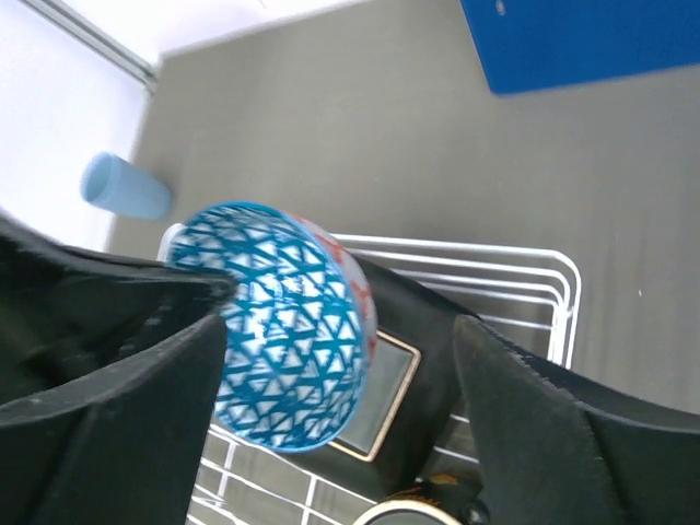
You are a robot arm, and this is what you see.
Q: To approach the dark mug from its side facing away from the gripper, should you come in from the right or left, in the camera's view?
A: right
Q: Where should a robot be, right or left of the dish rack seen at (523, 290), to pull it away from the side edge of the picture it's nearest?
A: left
